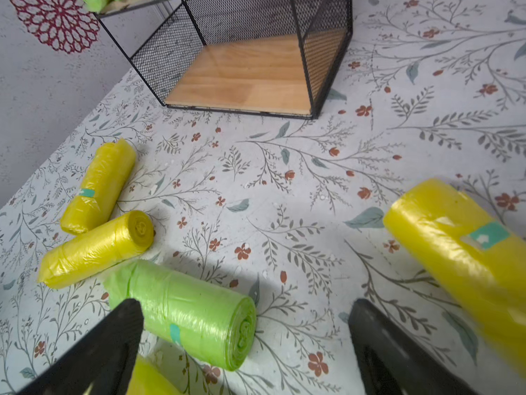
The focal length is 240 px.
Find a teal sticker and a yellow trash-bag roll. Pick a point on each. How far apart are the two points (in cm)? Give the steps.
Teal sticker: at (493, 232), depth ≈ 13.9 cm
Yellow trash-bag roll: at (91, 205), depth ≈ 31.8 cm
Gap in the image plane ≈ 35.3 cm
Depth gap = 31.8 - 13.9 = 17.9 cm
Straight-line distance = √(gap in the image plane² + depth gap²) = √(35.3² + 17.9²) = 39.6 cm
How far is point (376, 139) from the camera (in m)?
0.25
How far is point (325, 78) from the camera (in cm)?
29.4
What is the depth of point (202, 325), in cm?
17.3
